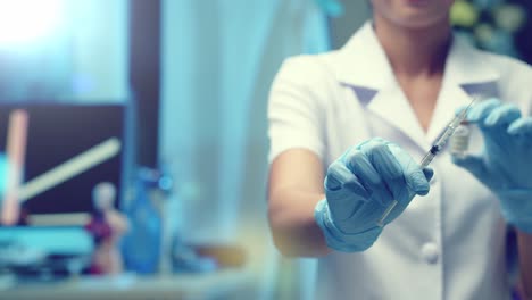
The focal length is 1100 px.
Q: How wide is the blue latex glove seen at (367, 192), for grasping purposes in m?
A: 0.09 m
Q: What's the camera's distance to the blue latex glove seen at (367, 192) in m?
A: 1.25 m
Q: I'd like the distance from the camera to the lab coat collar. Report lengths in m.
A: 1.50 m
